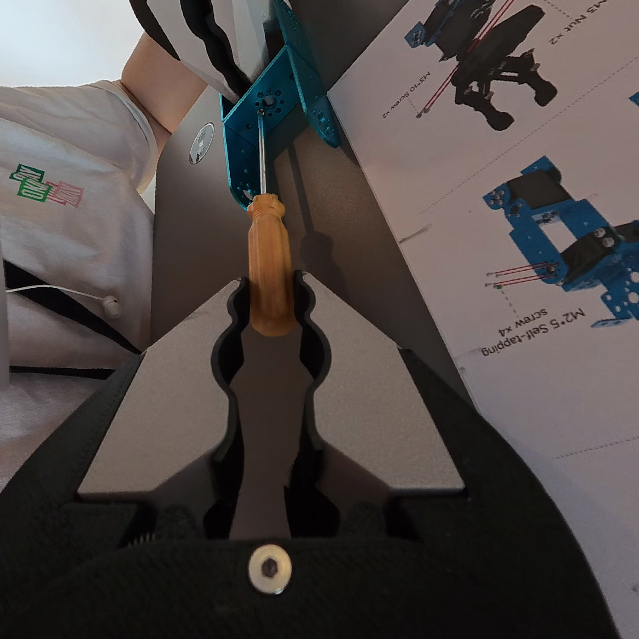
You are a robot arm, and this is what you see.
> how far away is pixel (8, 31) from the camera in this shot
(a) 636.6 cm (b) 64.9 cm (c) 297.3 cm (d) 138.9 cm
d
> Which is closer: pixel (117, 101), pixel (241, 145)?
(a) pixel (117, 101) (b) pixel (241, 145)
b
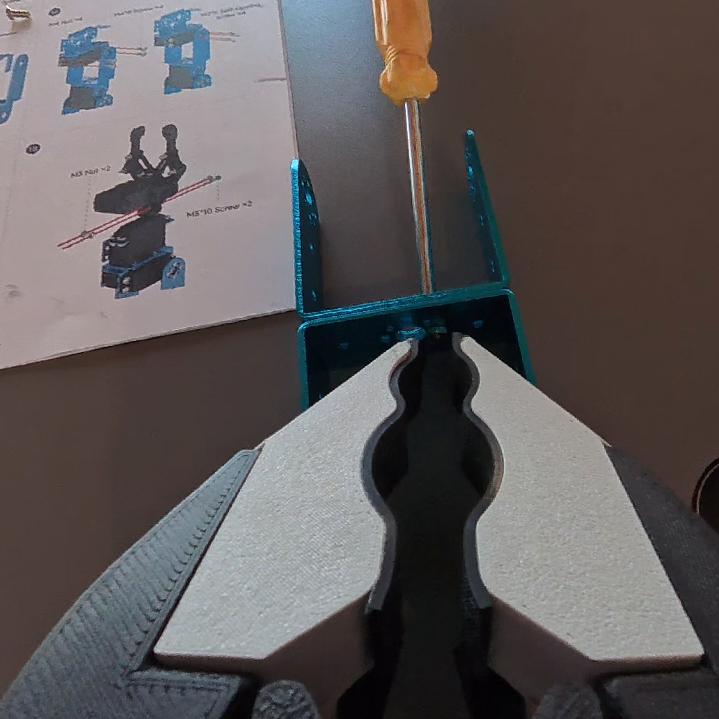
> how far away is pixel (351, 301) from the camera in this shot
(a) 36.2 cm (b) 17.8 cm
b
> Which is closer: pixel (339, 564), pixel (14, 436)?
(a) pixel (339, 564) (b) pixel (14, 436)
a
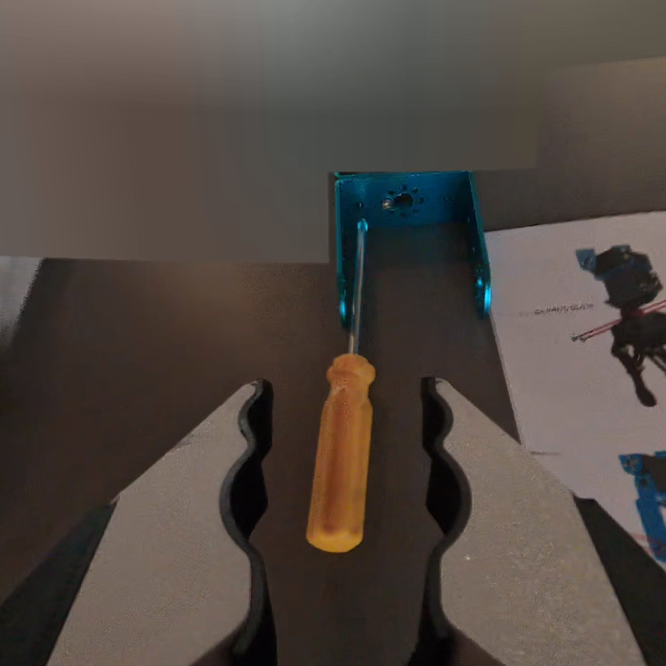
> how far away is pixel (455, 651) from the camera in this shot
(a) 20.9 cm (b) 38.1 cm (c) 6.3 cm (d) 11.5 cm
c
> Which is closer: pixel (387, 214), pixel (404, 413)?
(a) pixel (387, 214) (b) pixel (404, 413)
b
